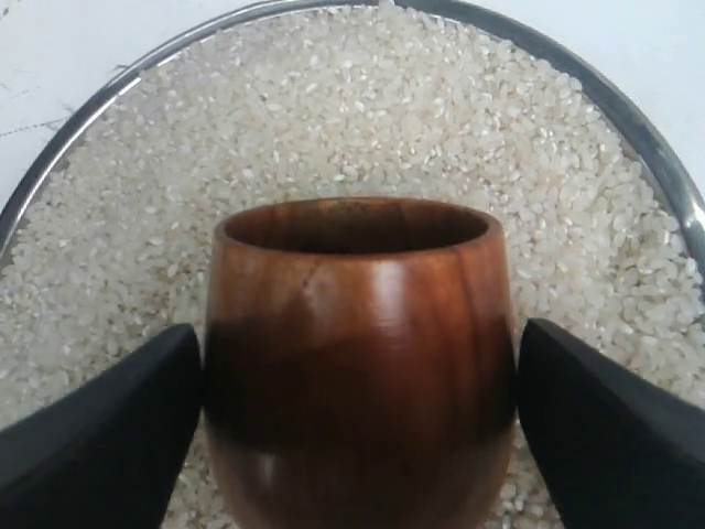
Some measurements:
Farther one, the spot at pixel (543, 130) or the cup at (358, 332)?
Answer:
the spot at pixel (543, 130)
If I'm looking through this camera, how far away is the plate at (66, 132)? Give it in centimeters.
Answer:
20.2 cm
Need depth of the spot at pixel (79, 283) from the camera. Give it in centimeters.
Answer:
17.4 cm
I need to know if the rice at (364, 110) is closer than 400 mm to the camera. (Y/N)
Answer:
Y
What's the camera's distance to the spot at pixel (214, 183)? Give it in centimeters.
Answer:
17.7 cm
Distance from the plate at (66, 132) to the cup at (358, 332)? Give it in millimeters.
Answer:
163 mm
